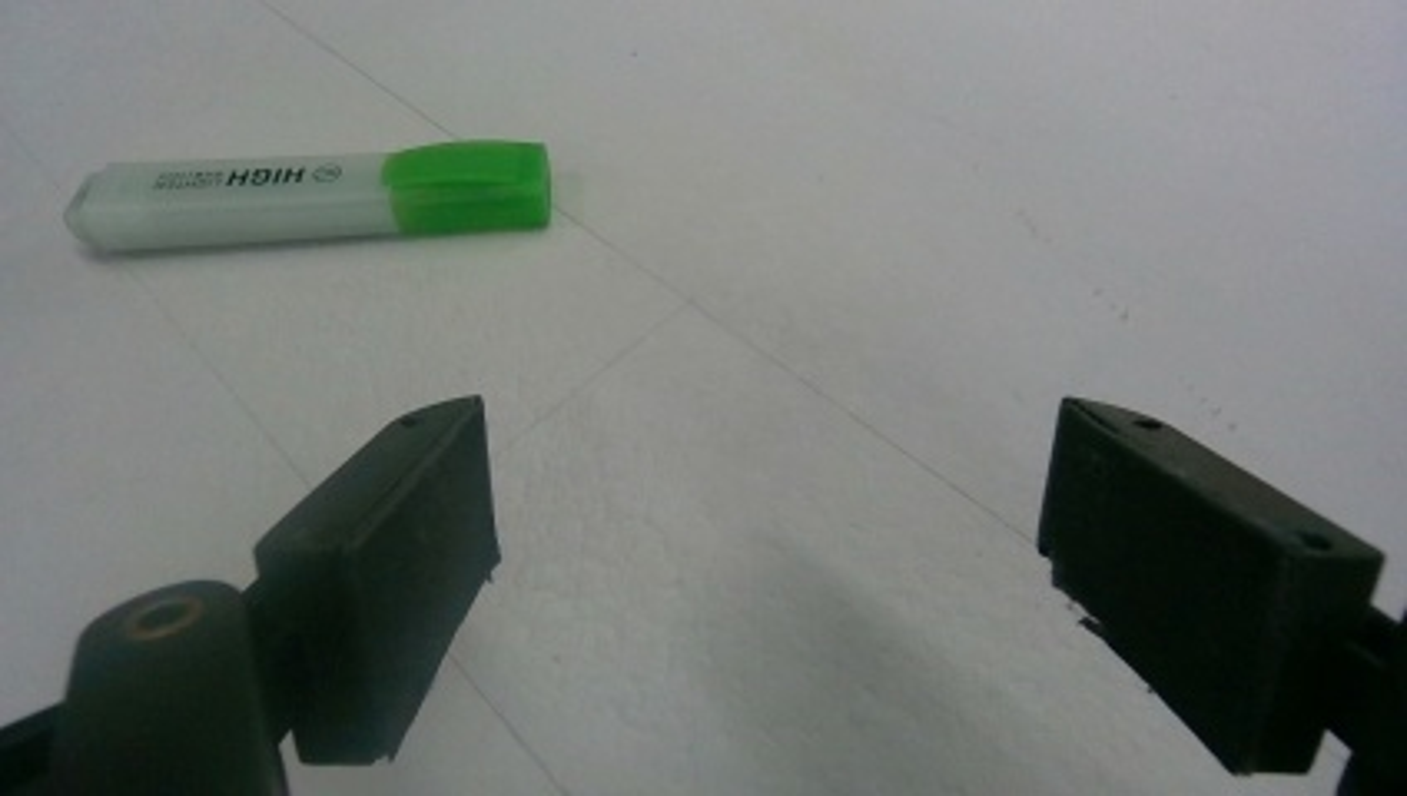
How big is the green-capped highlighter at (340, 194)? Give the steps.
Physical size ~ 12.1 cm
Endpoints: (67, 212), (550, 181)
Size in pixels = sqrt((550 - 67)**2 + (212 - 181)**2) = 484 px
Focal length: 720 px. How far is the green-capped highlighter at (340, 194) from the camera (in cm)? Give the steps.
Depth = focal length * physical size / size in pixels = 720 * 12.1 / 484 = 18.0 cm
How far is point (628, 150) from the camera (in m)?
0.216
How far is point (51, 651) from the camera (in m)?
0.131
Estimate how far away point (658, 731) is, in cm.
12.6
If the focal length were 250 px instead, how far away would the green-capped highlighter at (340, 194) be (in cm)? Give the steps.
Depth = focal length * physical size / size in pixels = 250 * 12.1 / 484 = 6.2 cm
